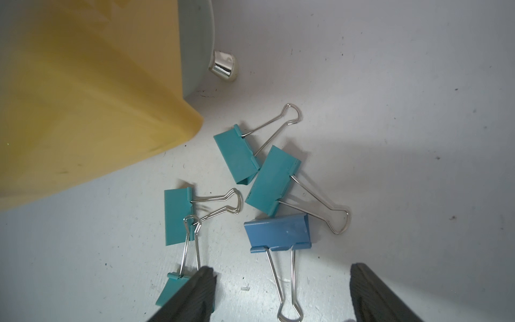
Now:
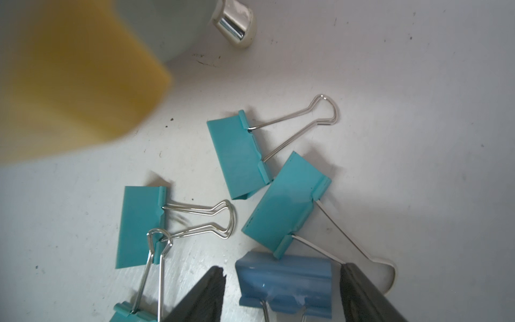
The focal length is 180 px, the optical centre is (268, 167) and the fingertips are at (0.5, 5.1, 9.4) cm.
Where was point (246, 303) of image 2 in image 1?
[255, 250]
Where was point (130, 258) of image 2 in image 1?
[174, 238]
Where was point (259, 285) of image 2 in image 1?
[262, 236]
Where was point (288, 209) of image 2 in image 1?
[274, 184]
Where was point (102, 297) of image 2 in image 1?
[156, 274]
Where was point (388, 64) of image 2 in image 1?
[330, 75]
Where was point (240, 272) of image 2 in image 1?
[248, 231]
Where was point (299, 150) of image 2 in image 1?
[277, 144]
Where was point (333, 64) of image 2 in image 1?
[294, 81]
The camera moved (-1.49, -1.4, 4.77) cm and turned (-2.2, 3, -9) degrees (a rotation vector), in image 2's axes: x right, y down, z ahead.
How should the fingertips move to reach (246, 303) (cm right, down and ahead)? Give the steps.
Match in image 1: (255, 250)
Lens distortion: small
Corrected for the turn = (255, 250) rotated by (2.2, -3, 9) degrees = (234, 239)
Shift in y = 239 − 303 = -64 px
Pixels from centre = 239 − 167 = 72 px
Depth = (focal length × move down − pixels from centre × move ahead) ÷ shift = (180 × (-1.4) − 72 × 4.77) ÷ (-64) = (-252 − 343.44) ÷ (-64) = -595.44 ÷ (-64) = 9.3 cm
Right of the camera ≈ -1.1 cm
Down from the camera ≈ 6.6 cm
From the fingertips = (right, down, depth) − fingertips = (-1.1, 6.6, 9.3) − (0.5, 5.1, 9.4) = (-1.6, 1.5, -0.1) cm
Would closing now pinch that exact spot? maybe
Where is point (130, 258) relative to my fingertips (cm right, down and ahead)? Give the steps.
Match in image 1: (174, 238)
Lens distortion: small
Corrected for the turn = (174, 238) rotated by (2.2, -3, 9) degrees = (153, 216)
Shift in y = 216 − 258 = -42 px
Pixels from centre = 216 − 167 = 49 px
Depth = (focal length × move down − pixels from centre × move ahead) ÷ shift = (180 × (-1.4) − 49 × 4.77) ÷ (-42) = (-252 − 233.73) ÷ (-42) = -485.73 ÷ (-42) = 11.6 cm
Right of the camera ≈ -9.0 cm
Down from the camera ≈ 5.5 cm
From the fingertips = (right, down, depth) − fingertips = (-9.0, 5.5, 11.6) − (0.5, 5.1, 9.4) = (-9.5, 0.4, 2.2) cm
Would closing now pinch that exact spot? no
